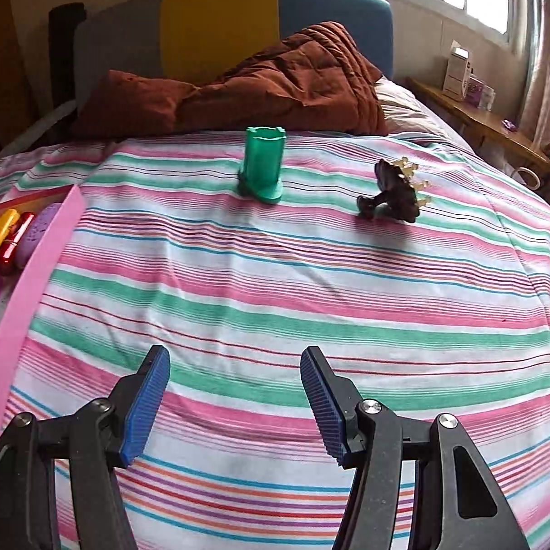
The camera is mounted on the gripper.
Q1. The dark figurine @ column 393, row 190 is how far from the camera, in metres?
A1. Approx. 0.209 metres.

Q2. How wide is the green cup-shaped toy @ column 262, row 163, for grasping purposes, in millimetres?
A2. Approx. 36 millimetres.

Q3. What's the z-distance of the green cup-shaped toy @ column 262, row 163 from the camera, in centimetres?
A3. Approx. 24.1 centimetres.

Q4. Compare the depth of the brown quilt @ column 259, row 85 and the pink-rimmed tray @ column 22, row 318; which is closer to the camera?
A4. The pink-rimmed tray.

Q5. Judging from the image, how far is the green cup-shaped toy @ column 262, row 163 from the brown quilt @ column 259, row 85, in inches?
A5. Approx. 6.9 inches.

